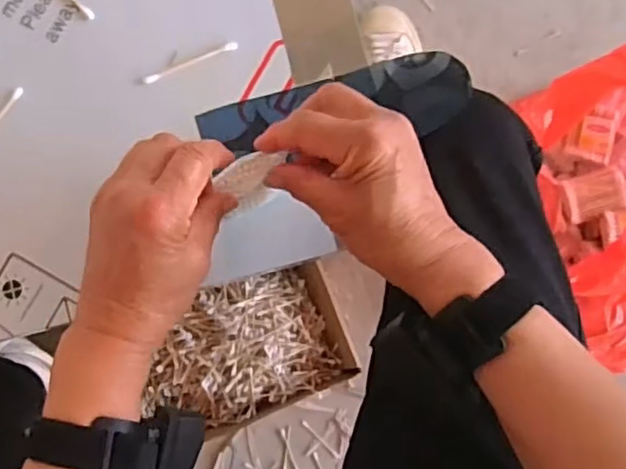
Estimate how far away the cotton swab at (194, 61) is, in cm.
46.8
